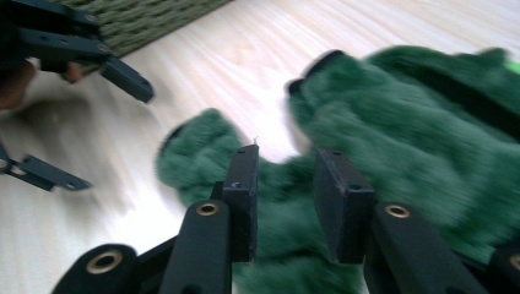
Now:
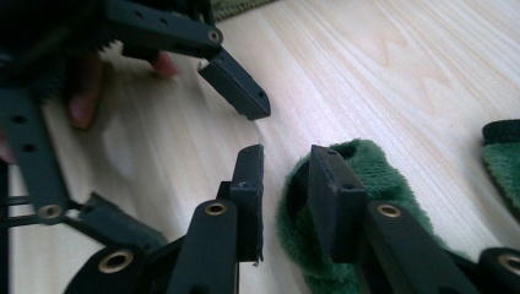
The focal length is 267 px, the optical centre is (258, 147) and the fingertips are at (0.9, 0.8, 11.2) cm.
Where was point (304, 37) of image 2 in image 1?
[186, 54]
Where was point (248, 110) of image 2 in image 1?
[139, 95]
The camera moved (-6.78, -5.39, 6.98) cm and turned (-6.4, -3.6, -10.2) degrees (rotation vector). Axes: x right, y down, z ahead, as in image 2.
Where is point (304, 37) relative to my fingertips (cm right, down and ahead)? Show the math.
Match in image 1: (186, 54)
Lens distortion: small
Corrected for the turn = (186, 54) rotated by (6.4, 3.6, 10.2) degrees = (221, 10)
Shift in x = 221 - 304 = -83 px
Pixels from centre = 221 - 258 = -37 px
Depth = (focal length · move right - pixels from centre · move ahead) / shift = (267 · (-6.78) - (-37) · 6.98) / (-83) = (-1810.26 - (-258.26)) / (-83) = -1552 / (-83) = 18.7 cm
Right of the camera = (x - centre x) · depth / focal length = (304 - 258) · 18.7 / 267 = 3.2 cm
Down from the camera = (y - centre y) · depth / focal length = (37 - 147) · 18.7 / 267 = -7.7 cm
From the fingertips = (right, down, depth) - fingertips = (3.2, -7.7, 18.7) - (0.9, 0.8, 11.2) = (2.3, -8.5, 7.5) cm
If I closed now, would that point be between the fingertips? no
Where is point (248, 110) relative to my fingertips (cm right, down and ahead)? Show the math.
Match in image 1: (139, 95)
Lens distortion: small
Corrected for the turn = (139, 95) rotated by (6.4, 3.6, 10.2) degrees = (169, 46)
Shift in x = 169 - 248 = -79 px
Pixels from centre = 169 - 258 = -89 px
Depth = (focal length · move right - pixels from centre · move ahead) / shift = (267 · (-6.78) - (-89) · 6.98) / (-79) = (-1810.26 - (-621.22)) / (-79) = -1189.04 / (-79) = 15.1 cm
Right of the camera = (x - centre x) · depth / focal length = (248 - 258) · 15.1 / 267 = -0.6 cm
Down from the camera = (y - centre y) · depth / focal length = (110 - 147) · 15.1 / 267 = -2.1 cm
From the fingertips = (right, down, depth) - fingertips = (-0.6, -2.1, 15.1) - (0.9, 0.8, 11.2) = (-1.5, -2.9, 3.9) cm
If I closed now, would that point be between the fingertips? no
